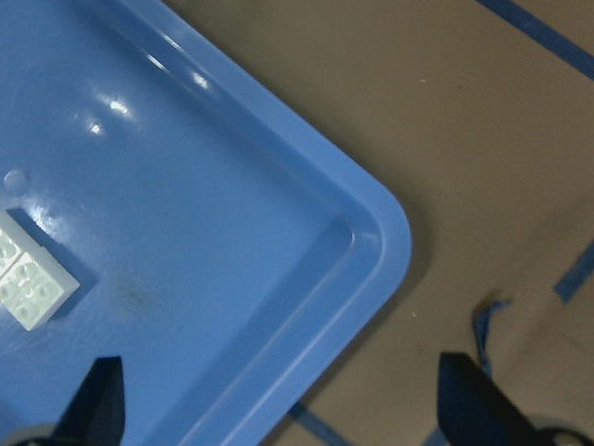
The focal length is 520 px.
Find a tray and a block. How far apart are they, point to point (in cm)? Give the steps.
Tray: at (231, 248), depth ≈ 31.6 cm
Block: at (35, 287), depth ≈ 31.6 cm
Difference in the image plane ≈ 12.2 cm
Depth difference = 31.6 − 31.6 = 0.0 cm
Straight-line distance = √(difference in the image plane² + depth difference²) = √(12.2² + 0.0²) = 12.2 cm
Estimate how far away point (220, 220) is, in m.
0.316
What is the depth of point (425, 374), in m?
0.310
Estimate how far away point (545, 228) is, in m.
0.292
